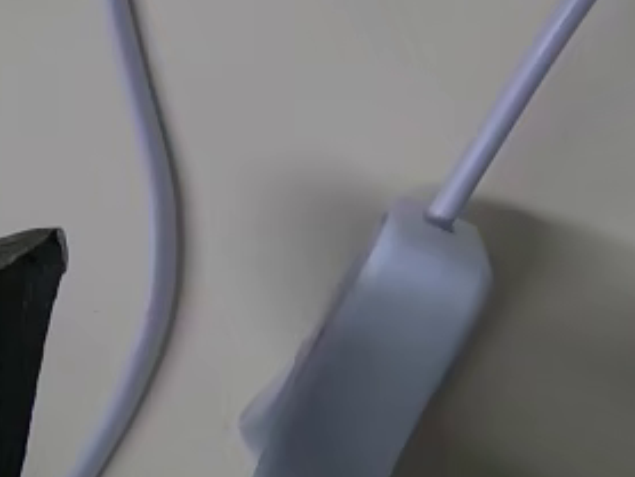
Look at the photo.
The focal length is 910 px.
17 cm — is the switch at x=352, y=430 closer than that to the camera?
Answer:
yes
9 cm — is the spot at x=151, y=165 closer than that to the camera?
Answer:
no
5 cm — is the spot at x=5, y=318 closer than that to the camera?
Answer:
no
